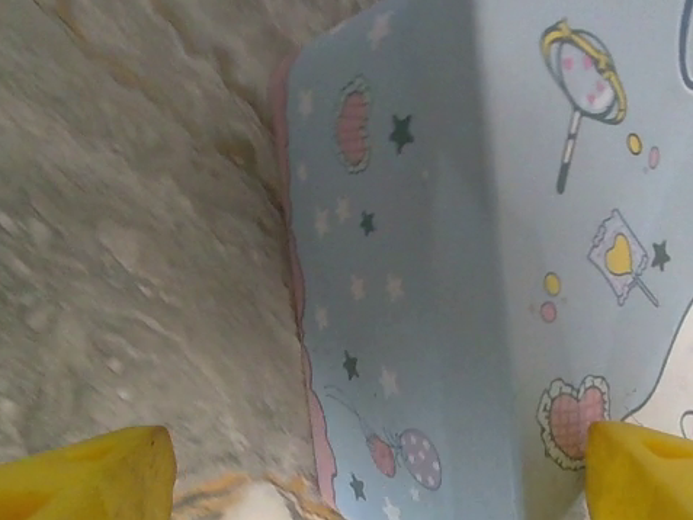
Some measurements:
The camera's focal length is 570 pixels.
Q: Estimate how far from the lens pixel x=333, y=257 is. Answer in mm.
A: 121 mm
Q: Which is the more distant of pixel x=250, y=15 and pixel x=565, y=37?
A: pixel x=250, y=15
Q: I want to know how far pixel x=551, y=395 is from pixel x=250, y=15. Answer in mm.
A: 108 mm
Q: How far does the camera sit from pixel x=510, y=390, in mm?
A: 83 mm
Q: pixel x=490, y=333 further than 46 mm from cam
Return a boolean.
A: true
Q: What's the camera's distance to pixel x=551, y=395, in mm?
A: 87 mm
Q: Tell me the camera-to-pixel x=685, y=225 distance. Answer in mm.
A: 101 mm
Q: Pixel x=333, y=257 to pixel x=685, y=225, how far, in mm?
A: 68 mm
